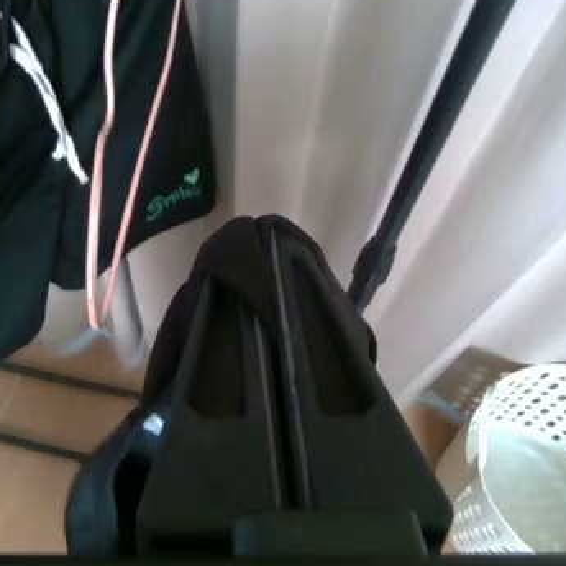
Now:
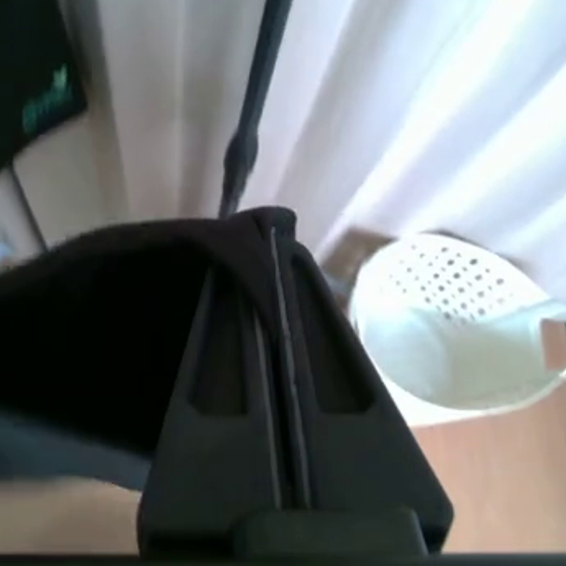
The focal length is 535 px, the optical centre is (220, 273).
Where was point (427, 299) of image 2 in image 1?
[556, 437]
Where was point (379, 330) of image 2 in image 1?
[496, 465]
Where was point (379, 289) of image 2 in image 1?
[498, 418]
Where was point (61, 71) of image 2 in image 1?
[192, 174]
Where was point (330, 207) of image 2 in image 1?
[452, 325]
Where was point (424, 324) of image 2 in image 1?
[551, 466]
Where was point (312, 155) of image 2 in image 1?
[436, 266]
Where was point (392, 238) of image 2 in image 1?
[521, 365]
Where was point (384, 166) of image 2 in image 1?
[521, 286]
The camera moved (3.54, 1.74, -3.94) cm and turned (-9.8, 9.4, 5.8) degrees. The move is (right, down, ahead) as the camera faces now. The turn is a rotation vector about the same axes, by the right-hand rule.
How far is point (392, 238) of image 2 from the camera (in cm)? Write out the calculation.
In image 1: (521, 365)
Lens distortion: small
With the camera's turn undone = (521, 365) rotated by (9.8, -9.4, -5.8) degrees = (415, 245)
Disparity in x = 415 - 392 = 23 px
Pixels from centre = 415 - 220 = 195 px
Depth = (focal length · move right - pixels from centre · move ahead) / disparity = (535 · 3.54 - 195 · (-3.94)) / 23 = (1893.9 - (-768.3)) / 23 = 2662.2 / 23 = 115.7 cm
